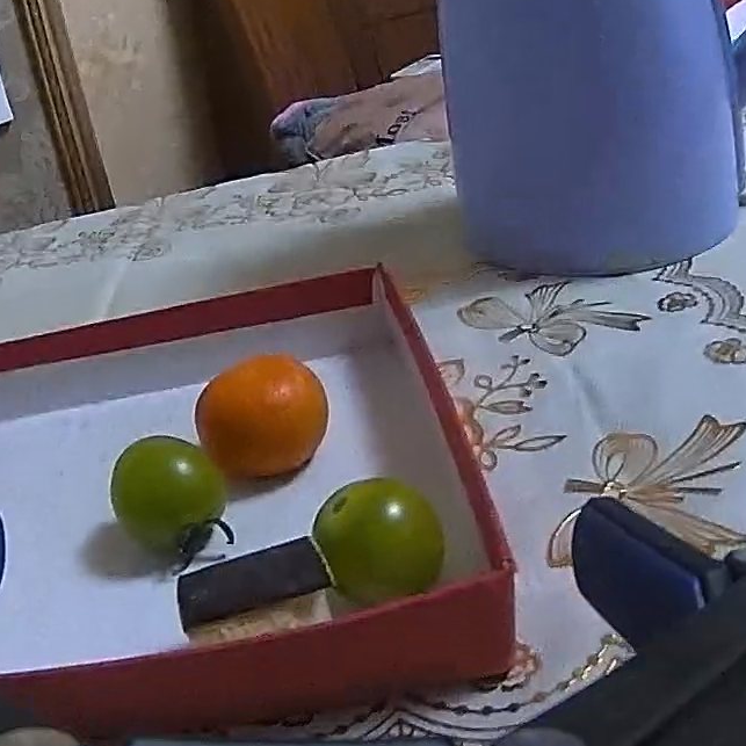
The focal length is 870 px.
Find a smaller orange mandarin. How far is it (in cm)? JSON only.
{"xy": [263, 413], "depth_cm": 27.1}
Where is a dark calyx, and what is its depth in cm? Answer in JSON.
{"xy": [193, 540], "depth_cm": 24.7}
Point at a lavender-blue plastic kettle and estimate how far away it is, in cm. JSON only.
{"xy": [592, 22], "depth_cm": 35.0}
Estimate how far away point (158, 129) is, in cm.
126.8
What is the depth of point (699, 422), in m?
0.254
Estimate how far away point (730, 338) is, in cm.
29.5
